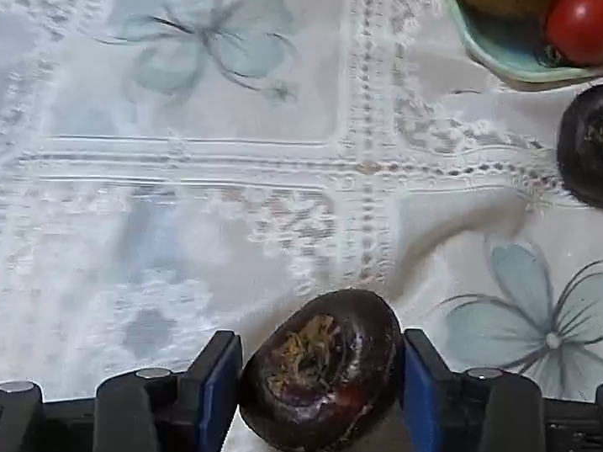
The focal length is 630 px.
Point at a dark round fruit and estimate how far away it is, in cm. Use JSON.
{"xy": [322, 380], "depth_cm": 13.3}
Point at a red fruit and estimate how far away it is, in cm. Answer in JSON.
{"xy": [584, 20], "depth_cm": 23.2}
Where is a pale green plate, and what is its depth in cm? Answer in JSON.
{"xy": [505, 46], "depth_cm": 24.9}
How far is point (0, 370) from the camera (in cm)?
18.6
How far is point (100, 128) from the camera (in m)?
0.22
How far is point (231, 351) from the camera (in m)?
0.13
